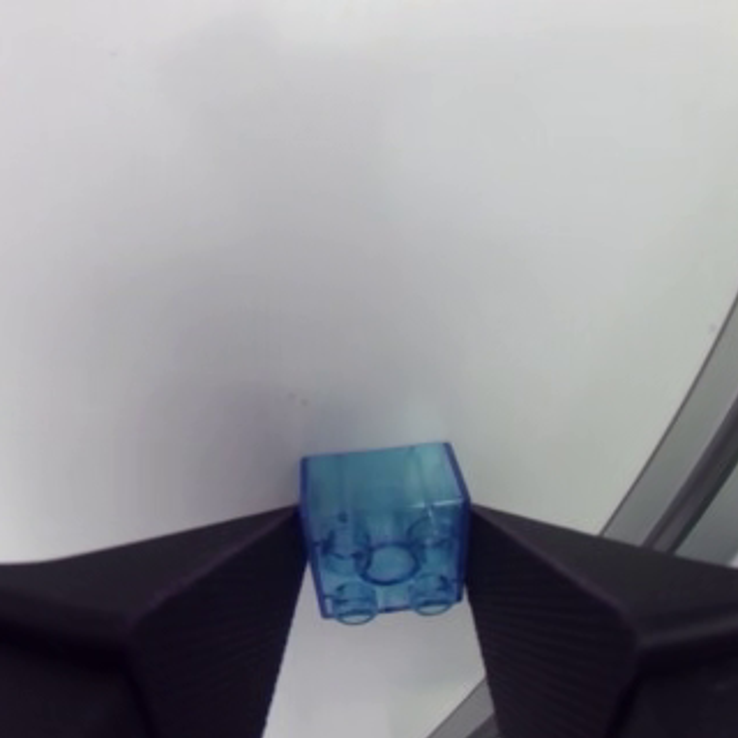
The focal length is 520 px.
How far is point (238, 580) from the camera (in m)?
0.07
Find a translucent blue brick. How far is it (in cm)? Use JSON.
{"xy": [386, 499], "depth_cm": 9.7}
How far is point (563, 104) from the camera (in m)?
0.08
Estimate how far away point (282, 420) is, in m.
0.10
